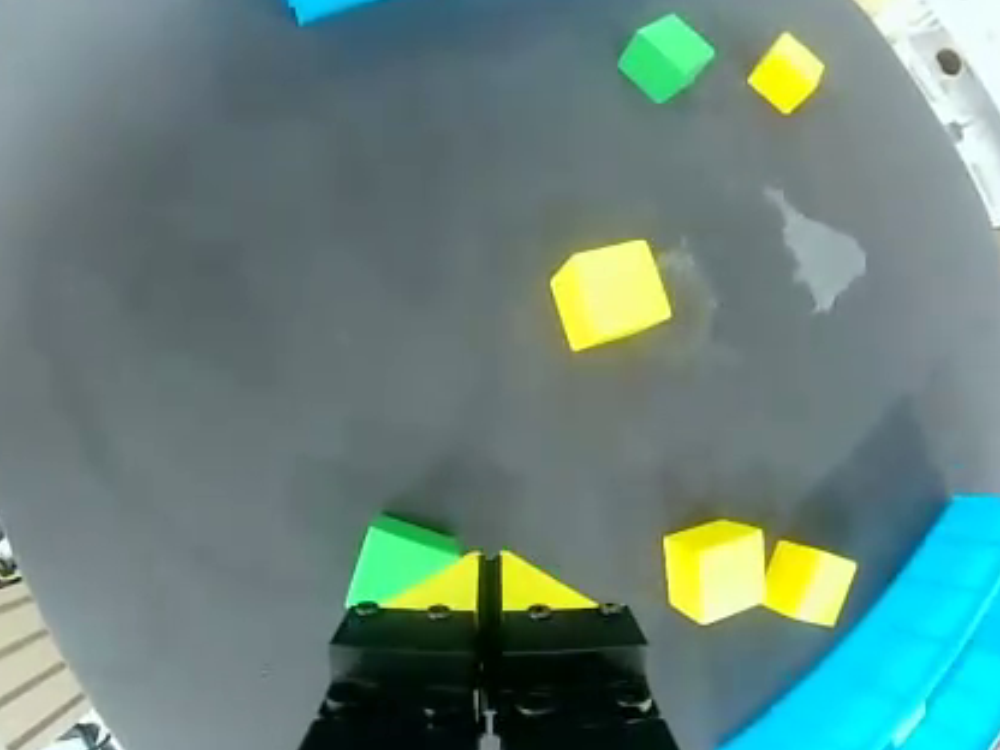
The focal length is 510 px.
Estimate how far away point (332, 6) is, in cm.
18.9
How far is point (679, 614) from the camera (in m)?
0.185
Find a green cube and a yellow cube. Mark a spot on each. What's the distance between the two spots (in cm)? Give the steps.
Green cube: at (400, 558), depth ≈ 14.7 cm
Yellow cube: at (611, 292), depth ≈ 16.6 cm
Offset in the image plane ≈ 10.8 cm
Depth offset = 16.6 - 14.7 = 1.9 cm
Total distance = √(offset in the image plane² + depth offset²) = √(10.8² + 1.9²) = 11.0 cm
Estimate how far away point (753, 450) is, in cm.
19.6
